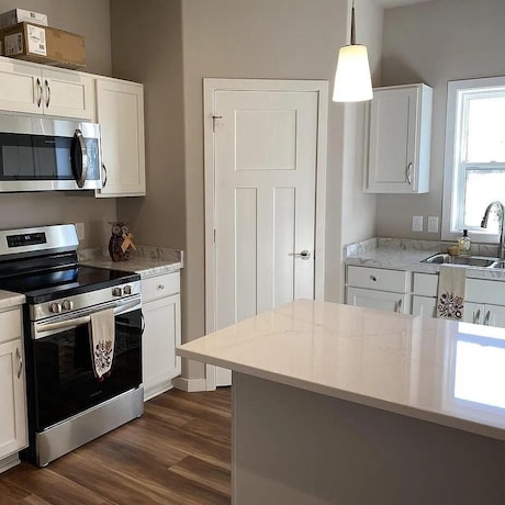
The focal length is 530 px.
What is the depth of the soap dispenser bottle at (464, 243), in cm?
390.8
